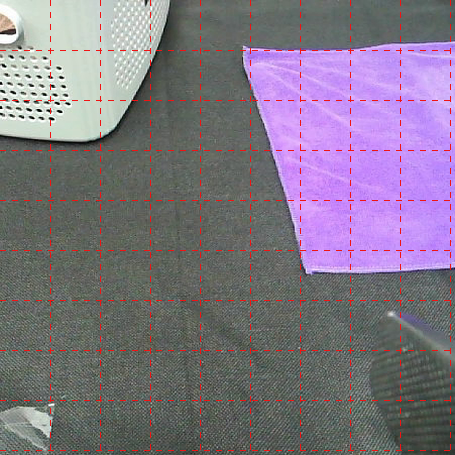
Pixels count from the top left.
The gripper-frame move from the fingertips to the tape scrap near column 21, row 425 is 10.5 centimeters to the left, 18.6 centimeters down and 17.7 centimeters forward.
